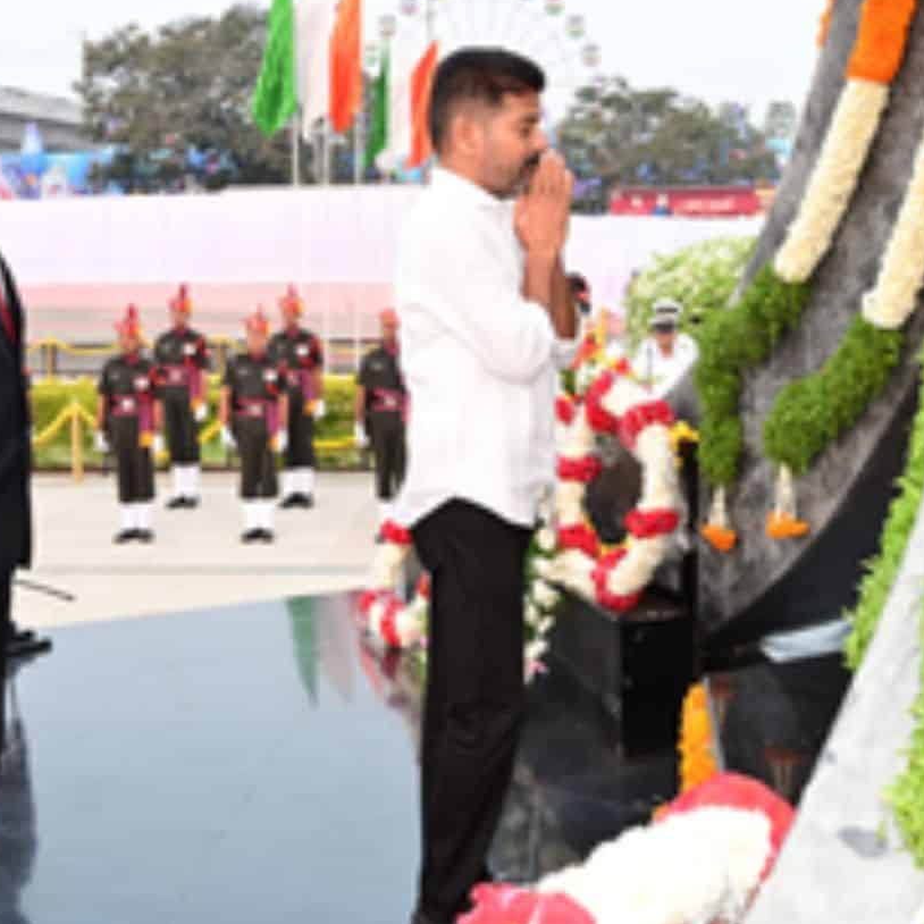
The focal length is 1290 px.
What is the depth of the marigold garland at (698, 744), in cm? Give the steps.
Opposite edges: (695, 683), (700, 783)
Real span ≈ 26.6 cm
Span in pixels = √((700 - 695)² + (783 - 683)²) = 100 px
Distance = focal length × real span / span in pixels = 1290 × 26.6 / 100 = 343.1 cm
